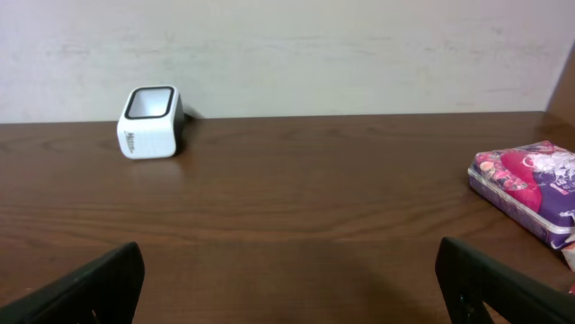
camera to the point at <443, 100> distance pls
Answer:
0.589 metres.
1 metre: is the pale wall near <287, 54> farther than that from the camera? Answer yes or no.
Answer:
No.
